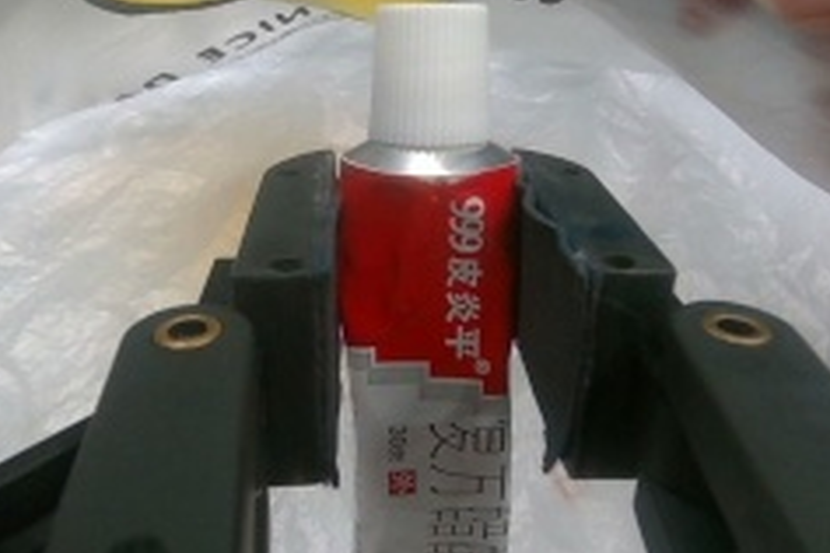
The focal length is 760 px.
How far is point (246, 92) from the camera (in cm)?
33.3
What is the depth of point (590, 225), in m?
0.090
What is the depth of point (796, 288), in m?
0.271
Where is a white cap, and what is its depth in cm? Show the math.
Location: (429, 61)
Endpoints: (427, 5), (427, 148)
Apparent span = 148 − 5 = 143 px
Actual span ≈ 1.9 cm
Distance = focal length × actual span / apparent span = 760 × 1.9 / 143 = 10.1 cm
